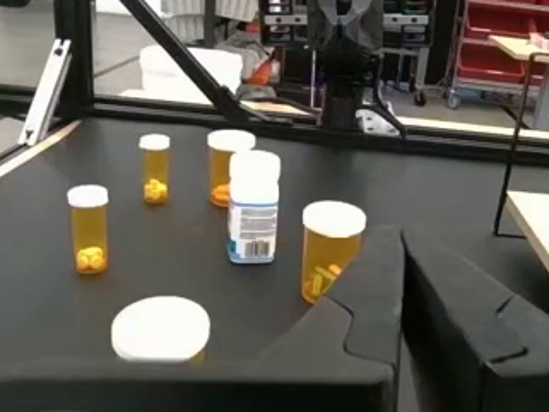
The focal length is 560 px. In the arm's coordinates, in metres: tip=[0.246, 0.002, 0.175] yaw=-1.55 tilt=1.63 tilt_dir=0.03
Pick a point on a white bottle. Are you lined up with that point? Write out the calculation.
White bottle: pixel (255, 164)
Spot straight below the gripper: below the picture
Error right in the picture ≈ -0.070 m
Error up in the picture ≈ 0.314 m
Picture right, in the arm's axes = (cos(yaw), sin(yaw)) = (cos(-1.55), sin(-1.55)) = (0.021, -1.000)
Picture up, in the arm's axes = (-sin(yaw), cos(yaw)) = (1.000, 0.021)
Move = error right × picture right + error up × picture up = -0.070 × (0.021, -1.000) + 0.314 × (1.000, 0.021) = (0.313, 0.077) m
Goal = tip + move = (0.246, 0.002) + (0.313, 0.077) = (0.559, 0.079) m
Distance to move = √(0.313² + 0.077²) = 0.322 m
Lined up (within 0.02 m)? 0.322 ≥ 0.02, so no
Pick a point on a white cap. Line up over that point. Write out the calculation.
White cap: pixel (163, 325)
Spot straight below the gripper: below the picture
Error right in the picture ≈ -0.085 m
Error up in the picture ≈ 0.129 m
Picture right, in the arm's axes = (cos(yaw), sin(yaw)) = (cos(-1.55), sin(-1.55)) = (0.021, -1.000)
Picture up, in the arm's axes = (-sin(yaw), cos(yaw)) = (1.000, 0.021)
Move = error right × picture right + error up × picture up = -0.085 × (0.021, -1.000) + 0.129 × (1.000, 0.021) = (0.127, 0.088) m
Goal = tip + move = (0.246, 0.002) + (0.127, 0.088) = (0.373, 0.090) m
Distance to move = √(0.127² + 0.088²) = 0.155 m
Lined up before the move (within 0.02 m)? 0.155 ≥ 0.02, so no
